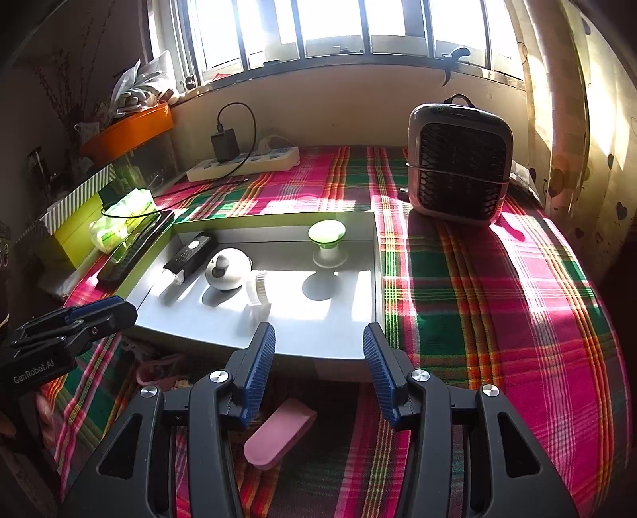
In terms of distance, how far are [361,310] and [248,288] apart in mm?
88

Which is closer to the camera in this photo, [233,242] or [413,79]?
[233,242]

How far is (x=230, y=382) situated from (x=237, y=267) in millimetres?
154

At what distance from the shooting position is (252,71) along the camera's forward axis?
16.36 inches

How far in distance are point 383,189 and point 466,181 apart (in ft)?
0.455

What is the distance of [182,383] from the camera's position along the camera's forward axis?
5.04 inches

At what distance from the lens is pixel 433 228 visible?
0.821 feet

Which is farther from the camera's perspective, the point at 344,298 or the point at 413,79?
the point at 413,79

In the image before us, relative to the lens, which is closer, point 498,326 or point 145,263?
point 498,326

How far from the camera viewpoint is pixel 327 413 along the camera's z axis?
0.434ft

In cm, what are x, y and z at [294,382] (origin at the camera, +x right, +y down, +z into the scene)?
(-1.5, 7.6, 14.9)

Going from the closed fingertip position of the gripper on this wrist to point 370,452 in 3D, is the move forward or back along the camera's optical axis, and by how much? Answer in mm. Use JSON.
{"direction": "back", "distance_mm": 19}

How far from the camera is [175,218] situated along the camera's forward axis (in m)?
0.352

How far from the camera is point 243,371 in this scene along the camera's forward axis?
0.082 m

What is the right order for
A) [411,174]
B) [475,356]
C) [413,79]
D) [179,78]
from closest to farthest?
[475,356]
[411,174]
[413,79]
[179,78]

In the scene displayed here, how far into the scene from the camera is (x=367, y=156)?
0.443 meters

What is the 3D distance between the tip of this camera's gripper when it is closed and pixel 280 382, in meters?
0.052

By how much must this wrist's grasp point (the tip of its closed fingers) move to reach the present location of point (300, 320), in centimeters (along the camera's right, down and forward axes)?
(-1.3, 0.5, 5.5)

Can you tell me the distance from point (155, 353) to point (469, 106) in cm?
41.5

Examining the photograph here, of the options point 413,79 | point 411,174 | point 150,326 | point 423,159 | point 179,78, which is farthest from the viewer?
point 179,78

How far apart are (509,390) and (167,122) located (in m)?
0.764

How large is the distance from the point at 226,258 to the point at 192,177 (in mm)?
383

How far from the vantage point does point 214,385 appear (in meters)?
0.071

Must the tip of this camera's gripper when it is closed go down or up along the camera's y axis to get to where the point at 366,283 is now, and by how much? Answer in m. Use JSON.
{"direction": "up", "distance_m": 0.023}

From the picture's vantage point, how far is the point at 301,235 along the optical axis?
249 mm

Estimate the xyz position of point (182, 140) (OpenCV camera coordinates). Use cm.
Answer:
(-37.4, -35.5, 54.1)

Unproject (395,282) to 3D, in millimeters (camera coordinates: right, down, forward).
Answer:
(68, 13, 203)
